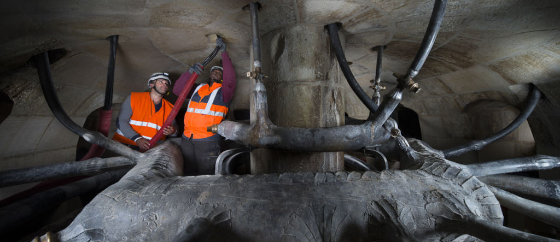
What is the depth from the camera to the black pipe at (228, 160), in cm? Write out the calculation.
Edge pixels: (215, 173), (250, 149)
Real span parallel to the image plane: about 44.3 cm
Span in pixels = sqrt((250 - 215)^2 + (173 - 149)^2) = 42 px
Focal length: about 220 px
Depth = focal length * real span / span in pixels = 220 * 44.3 / 42 = 232.0 cm
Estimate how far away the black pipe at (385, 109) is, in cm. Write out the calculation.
Edge pixels: (401, 90), (373, 125)
Real span parallel to the image plane: about 30.5 cm
Span in pixels = sqrt((401 - 373)^2 + (125 - 90)^2) = 45 px
Depth = focal length * real span / span in pixels = 220 * 30.5 / 45 = 149.1 cm
